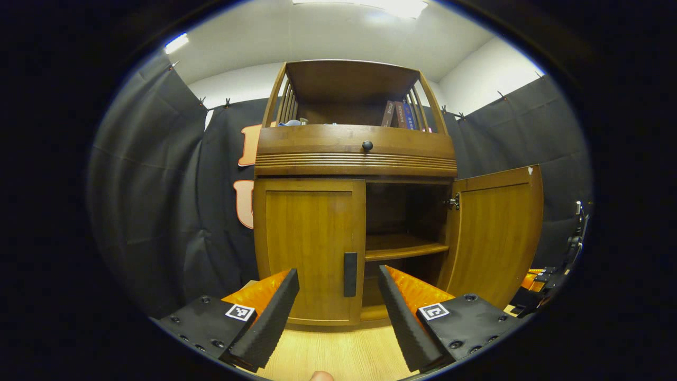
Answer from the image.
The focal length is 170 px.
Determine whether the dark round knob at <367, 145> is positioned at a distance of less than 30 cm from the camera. nope
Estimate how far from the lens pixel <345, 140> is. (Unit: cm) 41.5 cm
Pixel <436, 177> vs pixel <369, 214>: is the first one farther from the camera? nope
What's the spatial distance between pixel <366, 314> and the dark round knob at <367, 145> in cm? 63.2 cm
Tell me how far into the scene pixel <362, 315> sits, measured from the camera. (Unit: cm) 45.5 cm
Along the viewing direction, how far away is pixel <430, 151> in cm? 41.4 cm
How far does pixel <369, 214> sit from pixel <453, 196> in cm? 39.6 cm
